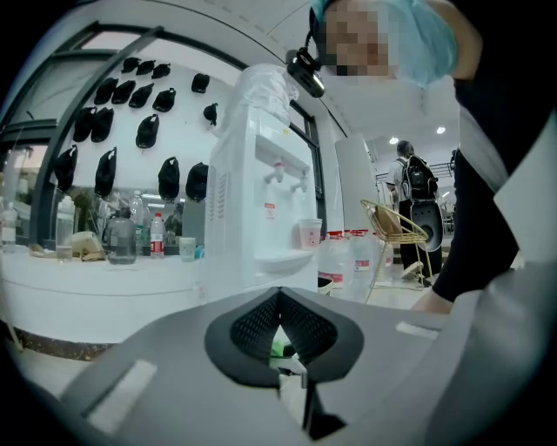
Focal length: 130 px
Need depth of pixel (208, 220) from the camera. Give it in m.
0.398 m
Which of pixel (370, 182) and pixel (202, 260) is the camera farther from?
pixel (370, 182)
How far does pixel (242, 149) lie from the point of view of this shot (m)?
0.260 m
Is pixel (359, 282) out past 0.4 m from the camera? Write 1 for yes and 0 for no.
1
I'd like the distance from the camera to pixel (210, 209). Give it in m.
0.388 m
